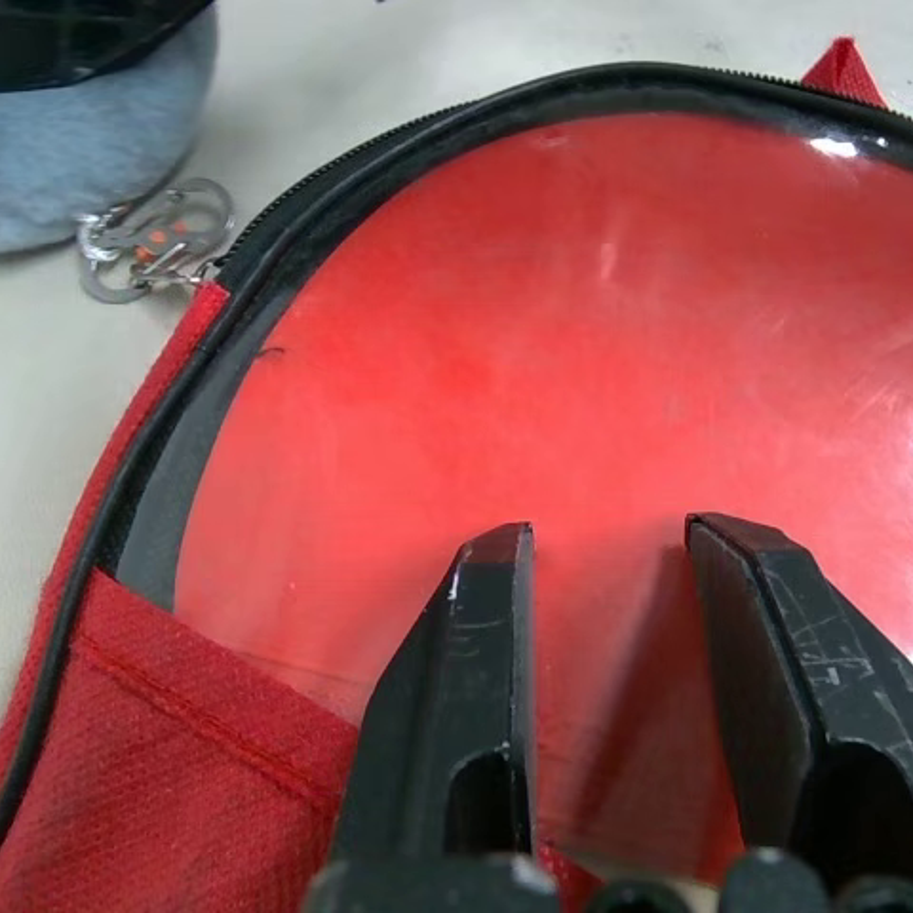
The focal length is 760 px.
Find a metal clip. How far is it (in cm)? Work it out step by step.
Pixel: (183, 223)
Edges: (83, 269), (232, 218)
Size in the image = sqrt((232 - 83)^2 + (269 - 218)^2) = 157 px
True size ≈ 2.9 cm
Distance from the camera = focal length * true size / size in the image = 760 * 2.9 / 157 = 14.0 cm
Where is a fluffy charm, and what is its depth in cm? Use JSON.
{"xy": [27, 160], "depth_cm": 14.3}
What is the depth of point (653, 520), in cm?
10.9
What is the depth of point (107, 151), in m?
0.147
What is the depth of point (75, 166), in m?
0.145
